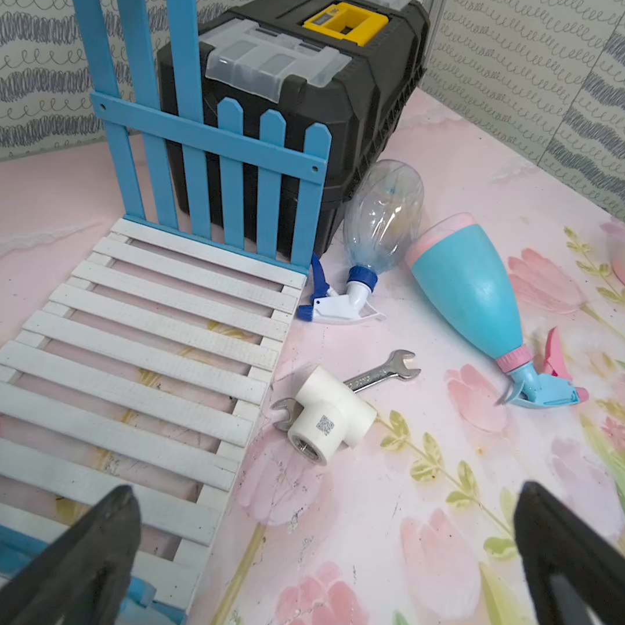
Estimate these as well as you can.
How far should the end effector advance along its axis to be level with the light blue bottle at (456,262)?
~29.1 cm.
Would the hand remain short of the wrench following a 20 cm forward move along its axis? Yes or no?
Yes.
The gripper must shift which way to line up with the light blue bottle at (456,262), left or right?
Right.
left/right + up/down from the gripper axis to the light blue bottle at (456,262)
12.8 cm right, 6.8 cm down.
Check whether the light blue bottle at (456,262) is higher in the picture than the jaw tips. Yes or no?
Yes.
